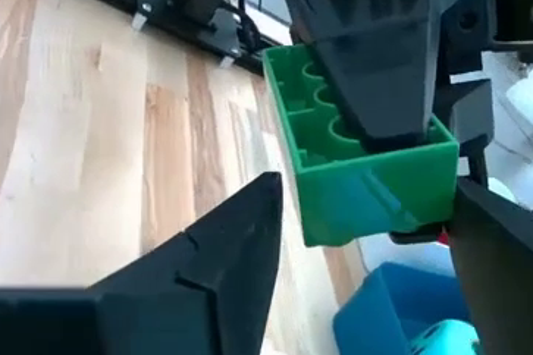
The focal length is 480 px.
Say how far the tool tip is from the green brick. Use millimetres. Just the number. 18
